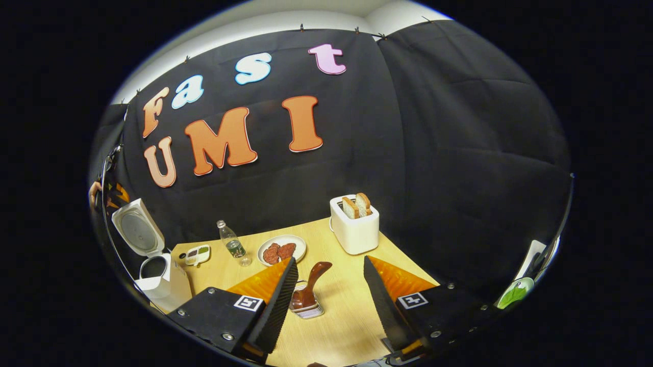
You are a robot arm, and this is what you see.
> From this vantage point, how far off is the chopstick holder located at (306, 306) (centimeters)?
25.8 centimeters.
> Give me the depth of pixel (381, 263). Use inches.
It's roughly 4.8 inches from the lens.
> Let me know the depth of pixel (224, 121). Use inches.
That's 23.6 inches.
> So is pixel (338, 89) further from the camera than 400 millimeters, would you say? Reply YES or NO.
YES.
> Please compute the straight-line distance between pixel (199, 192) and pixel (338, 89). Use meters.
~0.967 meters
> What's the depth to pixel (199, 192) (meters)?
About 0.675 meters.
